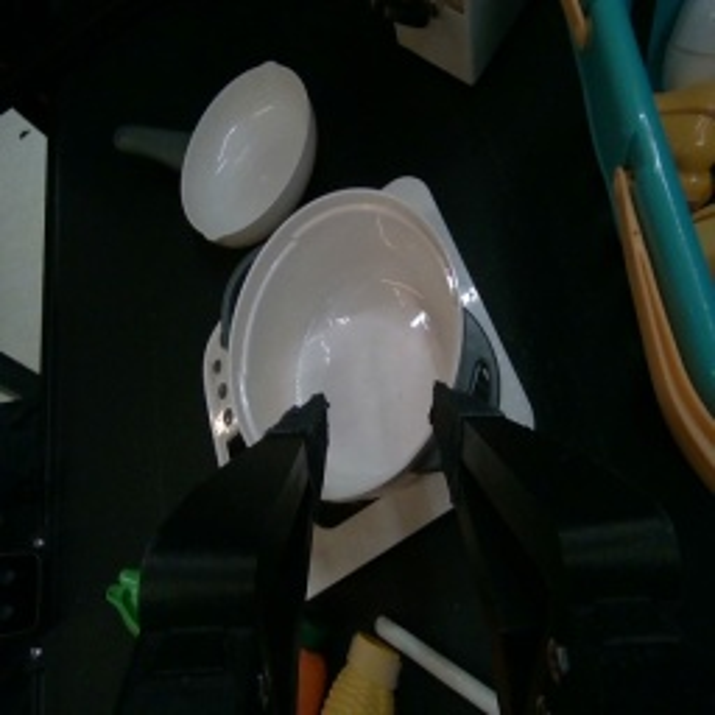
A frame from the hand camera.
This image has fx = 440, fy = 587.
The white square scale at (364, 540) appears at a camera distance of 26 centimeters.
Point (559, 417) appears at a camera distance of 24 centimeters.
Checking point (425, 506) against point (82, 590), the one with less depth is point (425, 506).
